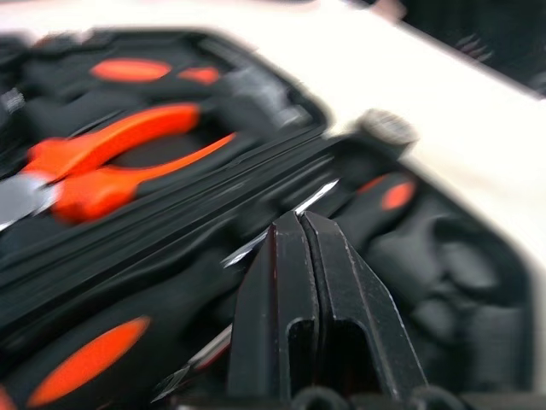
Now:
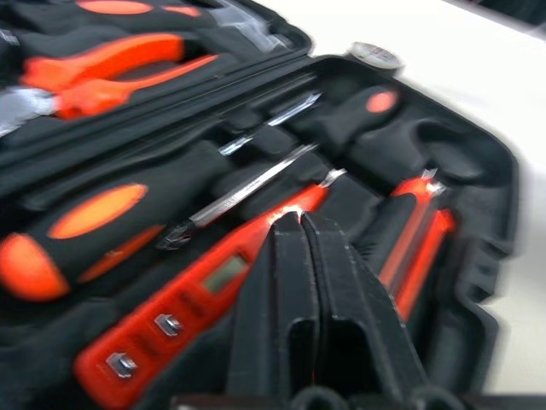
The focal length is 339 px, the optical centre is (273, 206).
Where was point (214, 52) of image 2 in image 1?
[229, 128]
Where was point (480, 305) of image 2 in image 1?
out of view
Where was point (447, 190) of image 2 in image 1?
[460, 309]
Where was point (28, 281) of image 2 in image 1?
out of view
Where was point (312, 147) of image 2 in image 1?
hidden
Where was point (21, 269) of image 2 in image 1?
out of view
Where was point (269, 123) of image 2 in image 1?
hidden
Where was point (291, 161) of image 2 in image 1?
hidden
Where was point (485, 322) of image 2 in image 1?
out of view
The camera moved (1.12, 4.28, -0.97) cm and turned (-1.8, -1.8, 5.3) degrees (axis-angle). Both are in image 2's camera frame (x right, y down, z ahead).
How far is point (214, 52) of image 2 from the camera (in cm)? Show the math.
In image 1: (229, 128)
Lens distortion: small
Corrected for the turn = (229, 128) rotated by (1.8, 1.8, -5.3) degrees = (232, 121)
Parallax in y = 121 − 52 = 69 px
Pixels from centre = 121 − 206 = -85 px
Depth = (focal length × move down − pixels from centre × move ahead) / parallax = (339 × 4.28 − (-85) × (-0.97)) / 69 = (1450.92 − 82.45) / 69 = 1368.47 / 69 = 19.8 cm
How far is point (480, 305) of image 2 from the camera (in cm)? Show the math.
In image 1: out of view, so can't triangulate
Depth ≈ 12.0 cm
